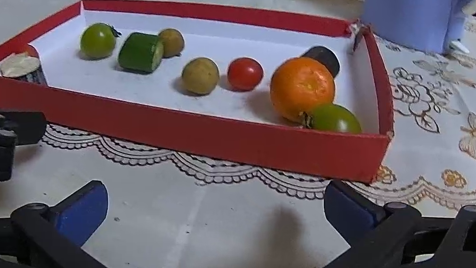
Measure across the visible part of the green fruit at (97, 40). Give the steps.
True size ≈ 3.5 cm
Edge pixels: (91, 58), (105, 23)
Size in pixels = √((105 − 91)² + (58 − 23)²) = 38 px
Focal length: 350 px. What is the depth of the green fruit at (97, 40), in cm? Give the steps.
Depth = focal length × true size ÷ size in pixels = 350 × 3.5 ÷ 38 = 32.2 cm
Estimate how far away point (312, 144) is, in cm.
18.1
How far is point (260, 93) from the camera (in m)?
0.275
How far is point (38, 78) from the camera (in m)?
0.245
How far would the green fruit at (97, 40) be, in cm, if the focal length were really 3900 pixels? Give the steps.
Depth = focal length × true size ÷ size in pixels = 3900 × 3.5 ÷ 38 = 359.2 cm
